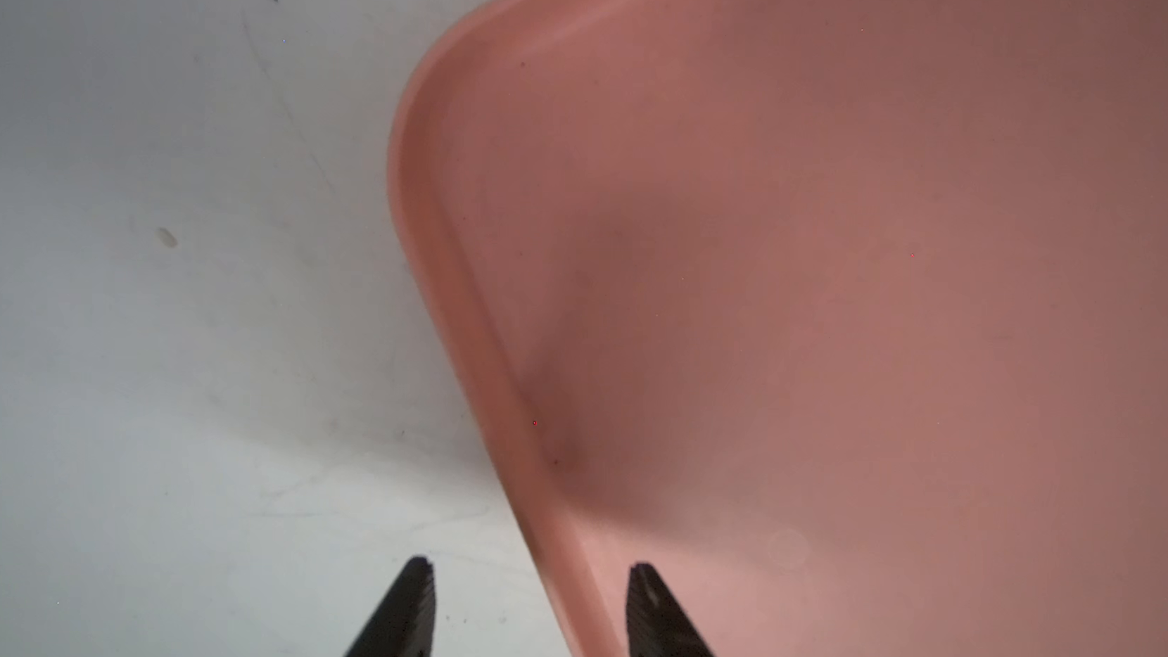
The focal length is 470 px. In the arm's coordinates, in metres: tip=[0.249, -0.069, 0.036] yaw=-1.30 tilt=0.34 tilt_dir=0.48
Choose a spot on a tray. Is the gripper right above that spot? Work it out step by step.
Tray: at (803, 170)
Where the gripper would land: (540, 520)
Gap right in the picture ≈ 0.057 m
Gap up in the picture ≈ 0.077 m
Picture right, in the arm's axes = (cos(yaw), sin(yaw)) = (cos(-1.30), sin(-1.30)) = (0.267, -0.964)
Picture up, in the arm's axes = (-sin(yaw), cos(yaw)) = (0.964, 0.267)
Move = gap right · picture right + gap up · picture up = 0.057 · (0.267, -0.964) + 0.077 · (0.964, 0.267) = (0.089, -0.034) m
New position = tip + move = (0.249, -0.069) + (0.089, -0.034) = (0.338, -0.103) m
Length of the move = √(0.089² + (-0.034)²) = 0.095 m
Lined up (within 0.02 m)? 0.095 ≥ 0.02, so no
